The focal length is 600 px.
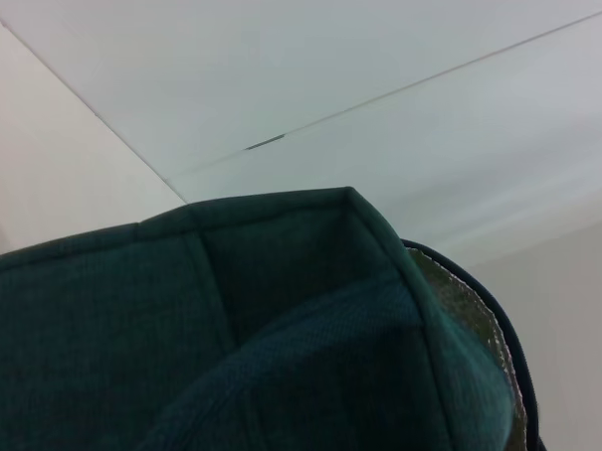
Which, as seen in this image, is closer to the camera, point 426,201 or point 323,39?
point 323,39

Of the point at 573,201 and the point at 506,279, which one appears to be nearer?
the point at 573,201

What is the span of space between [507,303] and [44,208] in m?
1.507

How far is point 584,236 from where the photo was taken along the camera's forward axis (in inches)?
67.21

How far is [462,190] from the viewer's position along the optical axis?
1.036 metres

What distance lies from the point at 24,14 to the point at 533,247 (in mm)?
1560

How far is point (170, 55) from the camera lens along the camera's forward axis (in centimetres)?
48.7

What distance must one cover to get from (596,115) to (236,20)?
2.161 ft

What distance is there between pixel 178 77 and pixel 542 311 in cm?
143.7

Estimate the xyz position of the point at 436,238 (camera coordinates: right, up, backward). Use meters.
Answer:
(0.284, -0.028, -1.278)

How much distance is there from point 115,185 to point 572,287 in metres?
1.477

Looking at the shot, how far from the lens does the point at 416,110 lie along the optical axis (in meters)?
0.709

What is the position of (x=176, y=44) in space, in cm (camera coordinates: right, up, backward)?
(-9.7, 14.2, -47.6)

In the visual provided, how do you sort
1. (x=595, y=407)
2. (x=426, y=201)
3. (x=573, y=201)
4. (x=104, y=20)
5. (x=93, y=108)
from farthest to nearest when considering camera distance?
1. (x=595, y=407)
2. (x=573, y=201)
3. (x=426, y=201)
4. (x=93, y=108)
5. (x=104, y=20)

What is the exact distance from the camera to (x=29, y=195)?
1.248 ft

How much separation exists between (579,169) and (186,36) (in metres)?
0.905

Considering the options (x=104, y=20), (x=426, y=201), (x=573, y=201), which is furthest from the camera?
(x=573, y=201)

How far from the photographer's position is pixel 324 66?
565mm

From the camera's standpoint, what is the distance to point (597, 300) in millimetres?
1667

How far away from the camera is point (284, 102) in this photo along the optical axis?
60.1 cm

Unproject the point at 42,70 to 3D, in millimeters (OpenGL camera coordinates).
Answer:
(-192, 116, -454)

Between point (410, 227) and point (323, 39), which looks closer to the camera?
point (323, 39)

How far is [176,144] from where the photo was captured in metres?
0.613
